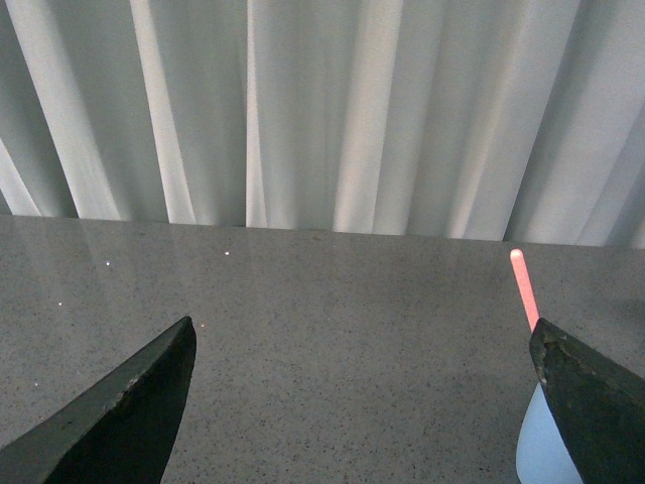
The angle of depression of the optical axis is 31 degrees.
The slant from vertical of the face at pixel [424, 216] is 2 degrees.
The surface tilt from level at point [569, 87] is 88 degrees.
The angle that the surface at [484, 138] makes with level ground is 89 degrees.
